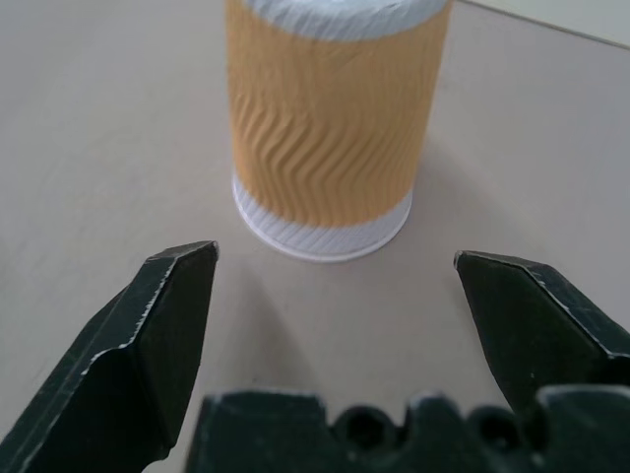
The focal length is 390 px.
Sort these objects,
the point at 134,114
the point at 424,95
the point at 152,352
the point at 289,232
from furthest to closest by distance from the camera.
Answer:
the point at 134,114
the point at 289,232
the point at 424,95
the point at 152,352

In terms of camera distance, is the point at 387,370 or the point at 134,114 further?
the point at 134,114

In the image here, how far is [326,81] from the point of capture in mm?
81

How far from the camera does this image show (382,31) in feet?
0.244

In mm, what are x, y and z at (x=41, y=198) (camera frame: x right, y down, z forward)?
(-100, -13, 143)

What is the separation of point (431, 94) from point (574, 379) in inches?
2.82

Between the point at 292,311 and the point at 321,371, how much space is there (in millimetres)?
20

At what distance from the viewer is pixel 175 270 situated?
0.237ft

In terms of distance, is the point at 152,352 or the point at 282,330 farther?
the point at 282,330

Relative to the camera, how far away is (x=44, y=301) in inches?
4.88

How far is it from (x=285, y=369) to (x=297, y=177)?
0.057 metres

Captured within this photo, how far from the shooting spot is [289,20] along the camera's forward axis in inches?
2.91

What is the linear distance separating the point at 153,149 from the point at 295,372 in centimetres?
10.4

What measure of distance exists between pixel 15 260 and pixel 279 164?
0.100m

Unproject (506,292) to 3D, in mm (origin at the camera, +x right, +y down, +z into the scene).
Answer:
(41, 12, 80)

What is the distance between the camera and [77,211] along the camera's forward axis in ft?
0.462

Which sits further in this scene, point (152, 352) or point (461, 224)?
point (461, 224)

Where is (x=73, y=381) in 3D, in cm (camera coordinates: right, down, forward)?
(-3.2, 2.0, 5.2)

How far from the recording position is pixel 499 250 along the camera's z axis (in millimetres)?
136

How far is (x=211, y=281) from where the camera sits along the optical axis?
9.5 centimetres

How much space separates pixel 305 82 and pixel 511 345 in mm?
69

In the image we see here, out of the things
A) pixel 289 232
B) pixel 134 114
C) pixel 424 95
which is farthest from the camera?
pixel 134 114

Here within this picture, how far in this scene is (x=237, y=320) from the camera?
12.2cm
